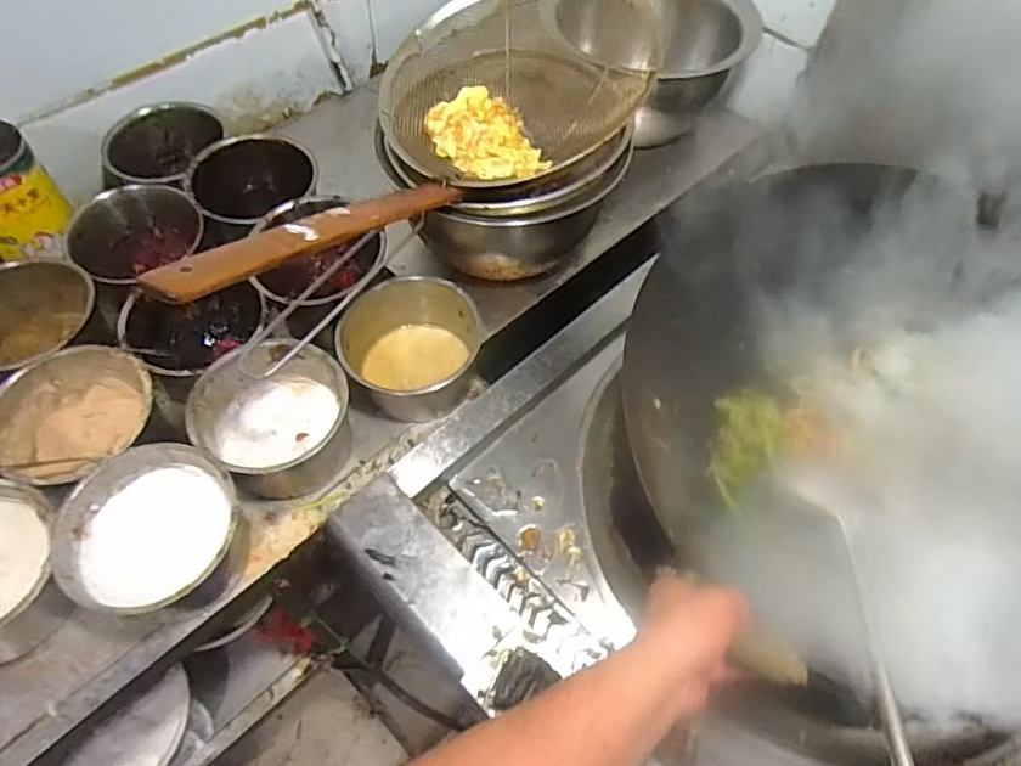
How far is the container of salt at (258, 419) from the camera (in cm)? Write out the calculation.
Endpoints: (183, 417), (349, 417)
Actual size ≈ 17.6 cm
Size in the image = 349 - 183 = 166 px
Focal length ≈ 680 px
Distance from the camera = focal length × actual size / size in the image = 680 × 17.6 / 166 = 72.1 cm
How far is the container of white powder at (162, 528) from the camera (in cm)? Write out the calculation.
Endpoints: (50, 542), (249, 542)
Actual size ≈ 18.9 cm
Size in the image = 249 - 50 = 199 px
Distance from the camera = focal length × actual size / size in the image = 680 × 18.9 / 199 = 64.6 cm
